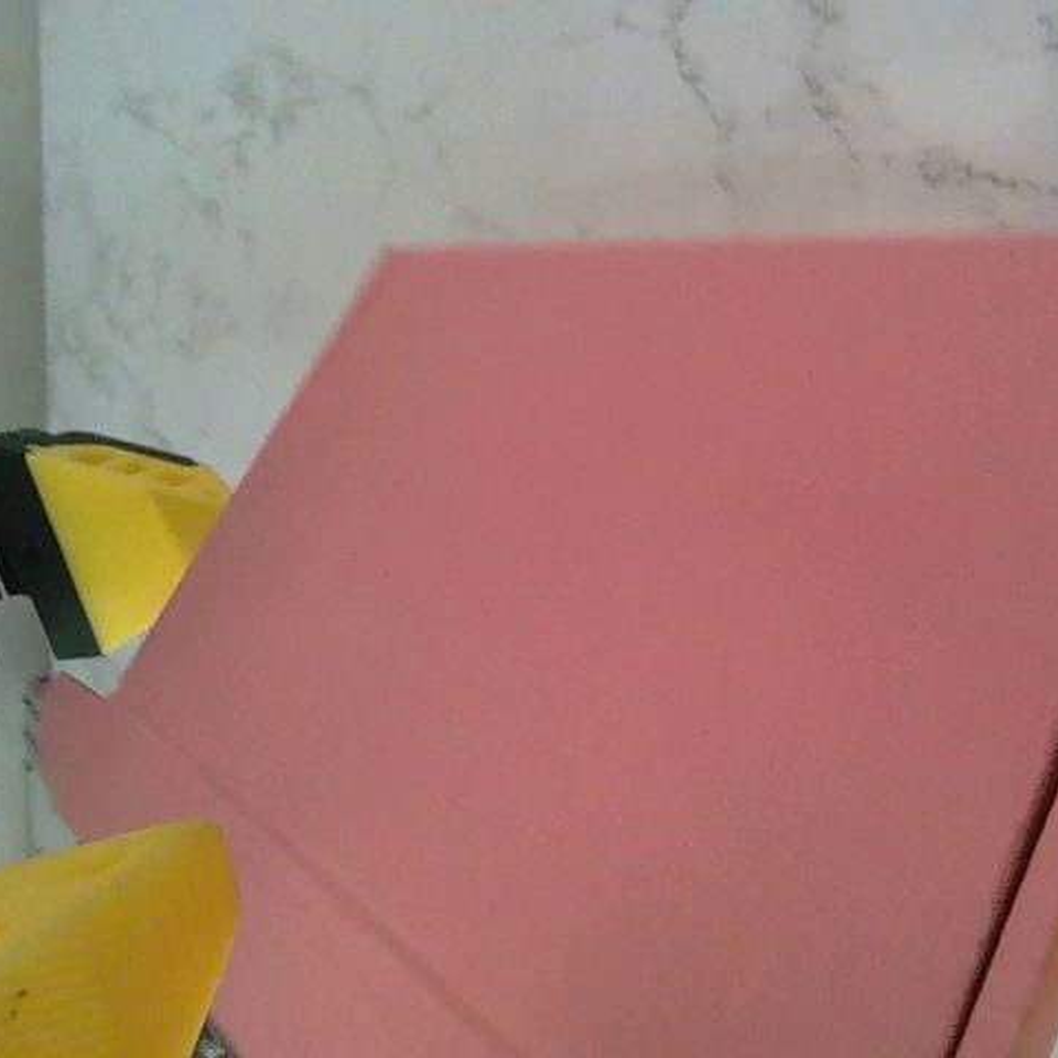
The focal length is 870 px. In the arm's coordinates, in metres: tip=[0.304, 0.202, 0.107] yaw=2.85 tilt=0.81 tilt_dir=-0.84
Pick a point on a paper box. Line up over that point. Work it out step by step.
Paper box: at (664, 660)
Going straight down, the gripper lands at: (683, 861)
Gap right in the image ≈ -0.011 m
Gap up in the image ≈ 0.020 m
Image right, in the arm's axes = (cos(yaw), sin(yaw)) = (cos(2.85), sin(2.85)) = (-0.958, 0.287)
Image up, in the arm's axes = (-sin(yaw), cos(yaw)) = (-0.287, -0.958)
Move = gap right × image right + gap up × image up = -0.011 × (-0.958, 0.287) + 0.020 × (-0.287, -0.958) = (0.005, -0.022) m
Goal = tip + move = (0.304, 0.202) + (0.005, -0.022) = (0.309, 0.180) m
Distance to move = √(0.005² + (-0.022)²) = 0.023 m
Lined up before the move (within 0.02 m)? 0.023 ≥ 0.02, so no
